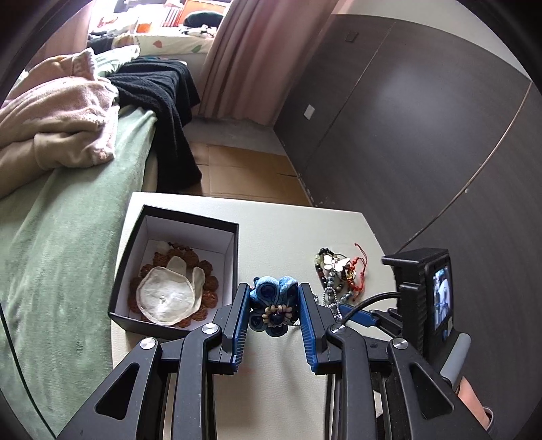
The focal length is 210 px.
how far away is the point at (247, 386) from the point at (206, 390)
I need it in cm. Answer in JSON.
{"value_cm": 14.9}

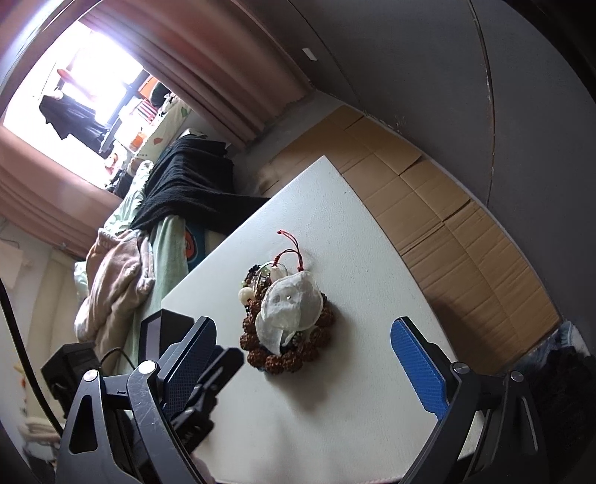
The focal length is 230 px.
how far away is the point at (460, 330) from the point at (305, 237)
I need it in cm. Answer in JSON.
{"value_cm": 46.4}

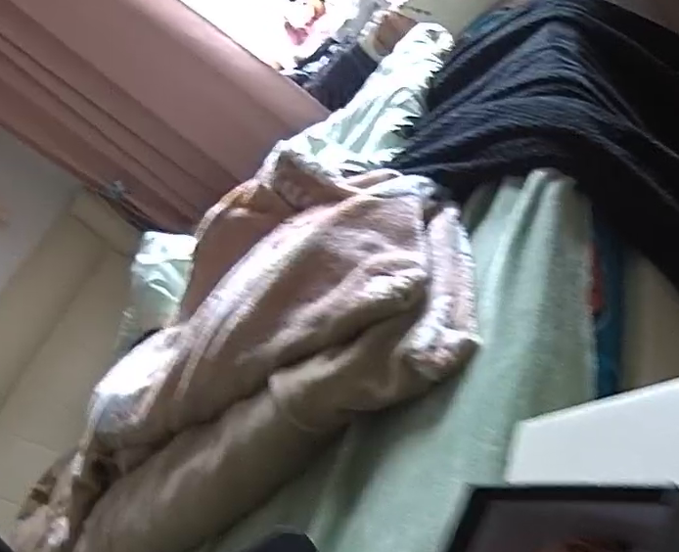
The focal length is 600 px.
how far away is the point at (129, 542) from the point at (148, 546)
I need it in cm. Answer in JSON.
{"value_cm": 4.0}

